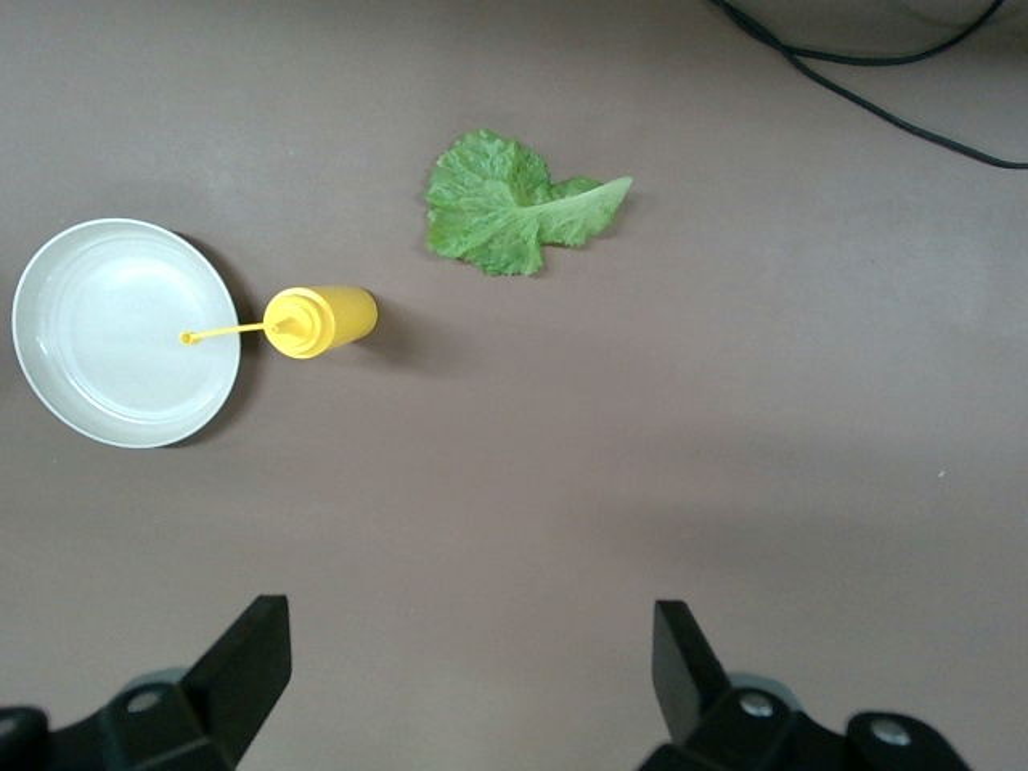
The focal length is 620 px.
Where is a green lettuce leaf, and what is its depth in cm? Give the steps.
Position in the image: (498, 208)
Endpoints: (430, 182), (592, 236)
Size in the image = sqrt((592 - 430)**2 + (236 - 182)**2) = 171 px
Actual size ~ 14.3 cm
Distance from the camera = focal length * actual size / size in the image = 620 * 14.3 / 171 = 51.8 cm
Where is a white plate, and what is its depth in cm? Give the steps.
Position in the image: (108, 296)
Endpoints: (126, 220), (126, 445)
Size in the image = 445 - 220 = 225 px
Actual size ~ 19.7 cm
Distance from the camera = focal length * actual size / size in the image = 620 * 19.7 / 225 = 54.3 cm
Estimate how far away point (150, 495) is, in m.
0.585
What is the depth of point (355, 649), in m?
0.607
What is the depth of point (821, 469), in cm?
56.9
